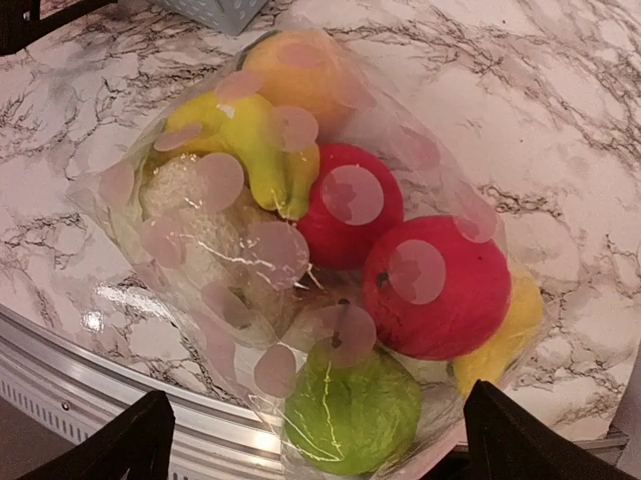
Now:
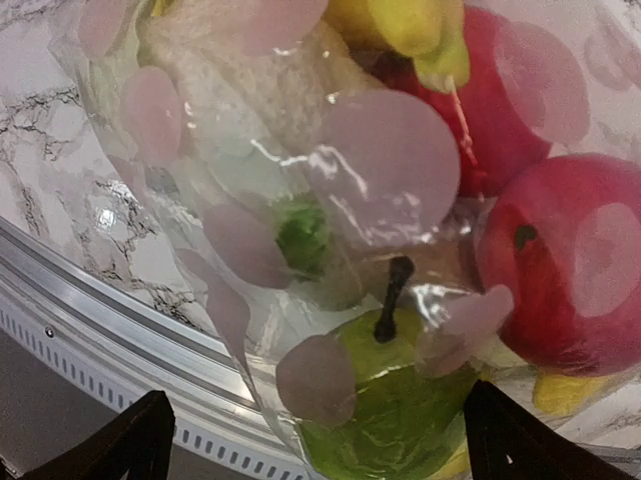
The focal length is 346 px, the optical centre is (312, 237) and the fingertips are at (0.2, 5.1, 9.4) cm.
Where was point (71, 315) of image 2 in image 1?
[82, 389]
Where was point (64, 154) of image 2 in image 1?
[71, 264]
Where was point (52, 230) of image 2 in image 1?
[65, 323]
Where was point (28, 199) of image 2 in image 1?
[43, 299]
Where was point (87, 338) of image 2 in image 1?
[98, 407]
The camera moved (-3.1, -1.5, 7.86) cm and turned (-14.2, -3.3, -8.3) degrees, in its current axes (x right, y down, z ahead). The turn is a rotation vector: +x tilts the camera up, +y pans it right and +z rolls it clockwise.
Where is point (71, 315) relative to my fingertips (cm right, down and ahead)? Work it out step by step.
In image 1: (82, 389)
Lens distortion: too large to triangulate
Depth ≈ 22.4 cm
Right of the camera ≈ -19.2 cm
Down from the camera ≈ 6.2 cm
Offset = (right, down, depth) - fingertips = (-19.2, 6.2, 22.4) - (0.2, 5.1, 9.4) = (-19.4, 1.1, 13.0) cm
Between the fingers? no
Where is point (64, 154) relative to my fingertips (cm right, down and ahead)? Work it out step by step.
In image 1: (71, 264)
Lens distortion: too large to triangulate
Depth ≈ 19.2 cm
Right of the camera ≈ -17.2 cm
Down from the camera ≈ -5.7 cm
Offset = (right, down, depth) - fingertips = (-17.2, -5.7, 19.2) - (0.2, 5.1, 9.4) = (-17.4, -10.8, 9.8) cm
Between the fingers? no
